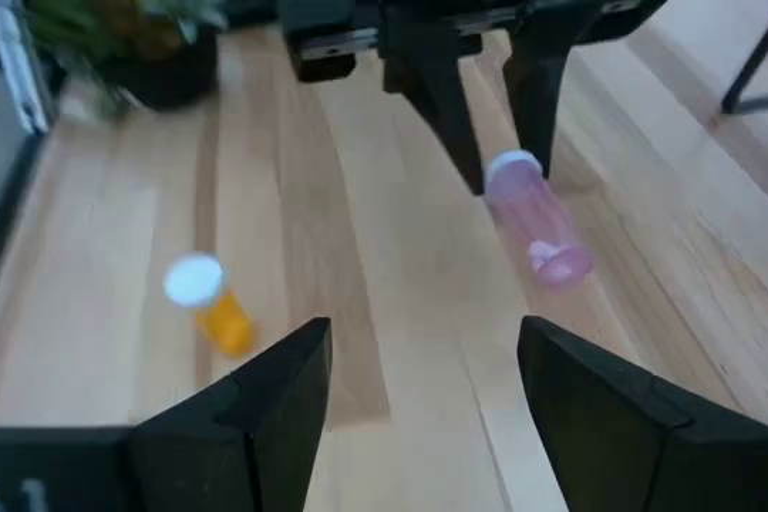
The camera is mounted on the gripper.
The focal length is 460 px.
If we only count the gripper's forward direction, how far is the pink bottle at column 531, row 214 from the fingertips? 9.0 cm
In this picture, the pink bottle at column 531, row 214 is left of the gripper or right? Right
